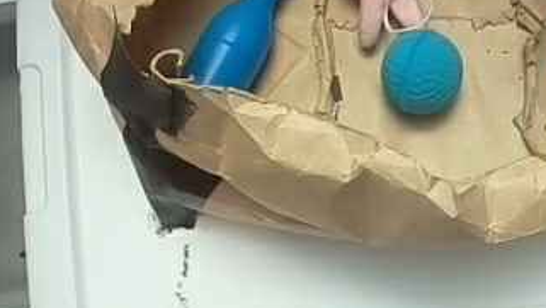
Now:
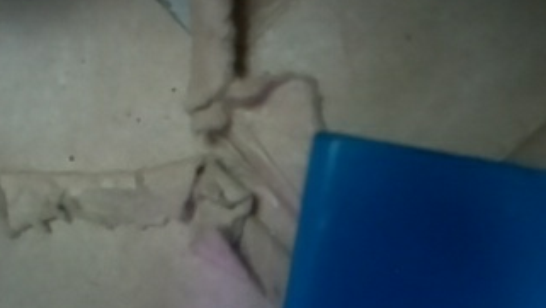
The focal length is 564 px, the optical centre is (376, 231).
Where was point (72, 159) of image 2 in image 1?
[486, 14]
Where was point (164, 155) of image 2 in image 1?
[504, 12]
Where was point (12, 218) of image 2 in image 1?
[476, 26]
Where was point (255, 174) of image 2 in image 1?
[522, 13]
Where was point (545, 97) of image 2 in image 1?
out of view
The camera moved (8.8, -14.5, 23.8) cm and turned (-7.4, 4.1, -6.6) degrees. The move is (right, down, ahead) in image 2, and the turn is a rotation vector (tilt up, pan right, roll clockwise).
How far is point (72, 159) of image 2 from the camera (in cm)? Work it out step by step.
Match in image 1: (486, 14)
Lens distortion: too large to triangulate
Estimated depth: about 5.8 cm
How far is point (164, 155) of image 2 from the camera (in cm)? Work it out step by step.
Match in image 1: (504, 12)
Lens distortion: small
With the camera's turn undone = (504, 12) rotated by (7.4, -4.1, 6.6) degrees = (498, -57)
Disparity in x = 498 - 164 = 334 px
Pixels from centre = 498 - 376 = 122 px
Depth = (focal length * move right - pixels from centre * move ahead) / disparity = (564 * 8.8 - 122 * 23.8) / 334 = (4963.2 - 2903.6) / 334 = 2059.6 / 334 = 6.2 cm
